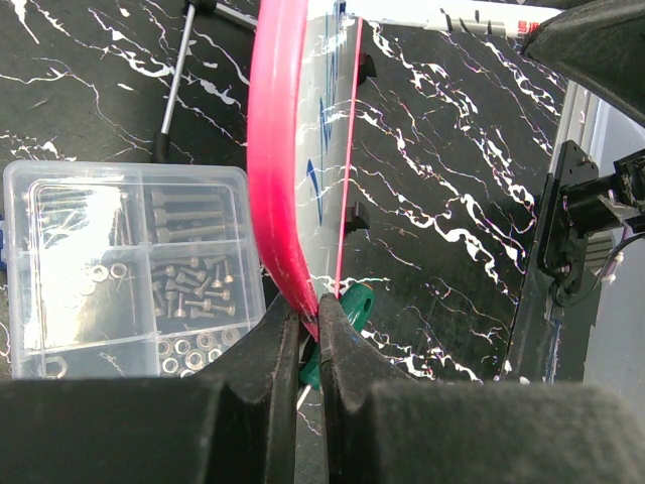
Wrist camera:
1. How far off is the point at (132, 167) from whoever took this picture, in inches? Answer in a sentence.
Relative to the camera, the point at (132, 167) sits at a depth of 9.6 in.
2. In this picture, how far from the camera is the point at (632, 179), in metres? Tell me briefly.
The depth of the point at (632, 179) is 0.445 m.
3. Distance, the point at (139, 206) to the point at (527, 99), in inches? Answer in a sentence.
A straight line from the point at (139, 206) to the point at (527, 99) would be 19.8 in long.
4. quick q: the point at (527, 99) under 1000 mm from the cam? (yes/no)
Yes.
